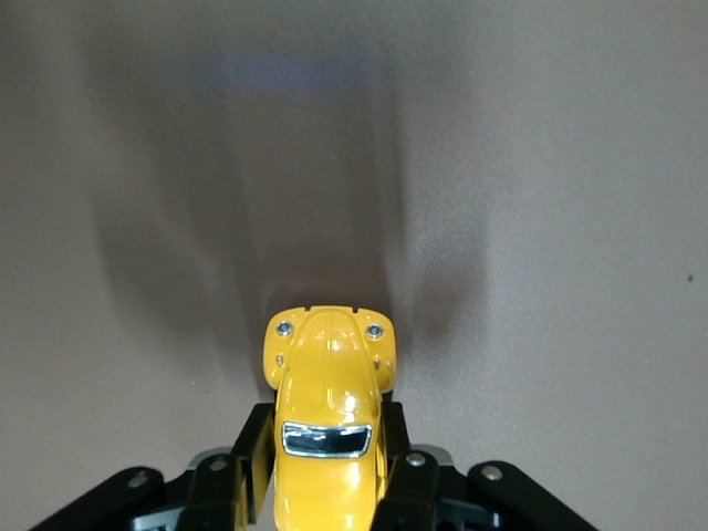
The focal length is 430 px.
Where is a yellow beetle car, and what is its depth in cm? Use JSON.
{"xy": [328, 354], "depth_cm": 14.2}
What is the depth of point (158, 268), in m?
0.153
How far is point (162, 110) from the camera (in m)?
0.139
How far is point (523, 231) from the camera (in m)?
0.145
